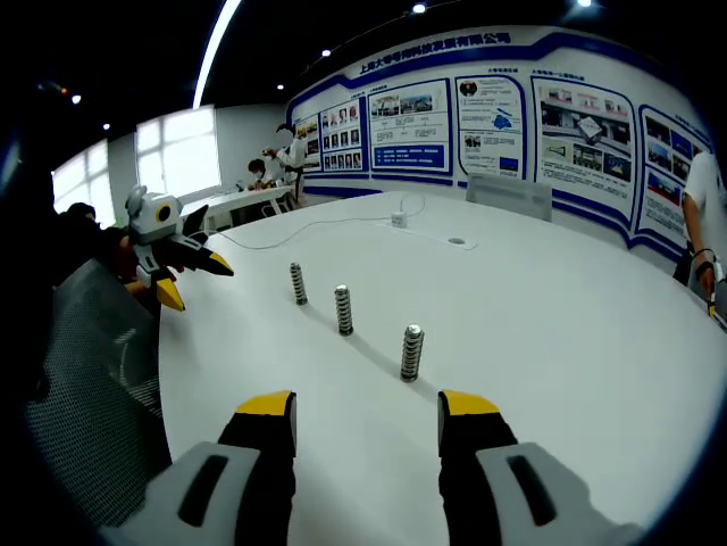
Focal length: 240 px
- depth of pixel 394,160
[inches] Just the number.
= 102.0
- depth of pixel 211,395
[inches] Just the number.
= 7.2
- depth of pixel 314,220
[inches] Just the number.
= 29.7
- depth of pixel 445,416
[inches] Just the number.
= 3.0
